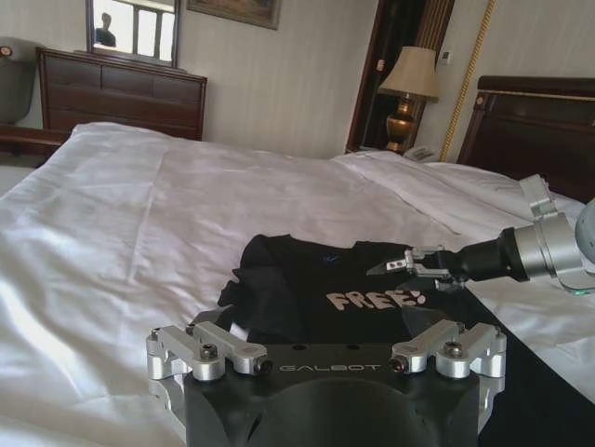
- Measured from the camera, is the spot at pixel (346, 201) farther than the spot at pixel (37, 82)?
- no
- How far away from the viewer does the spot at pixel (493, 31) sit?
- 2.20m
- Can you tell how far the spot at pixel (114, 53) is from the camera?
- 3.03m
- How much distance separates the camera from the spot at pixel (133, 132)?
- 1.46m
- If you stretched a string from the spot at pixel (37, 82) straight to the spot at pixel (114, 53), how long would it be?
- 0.63m
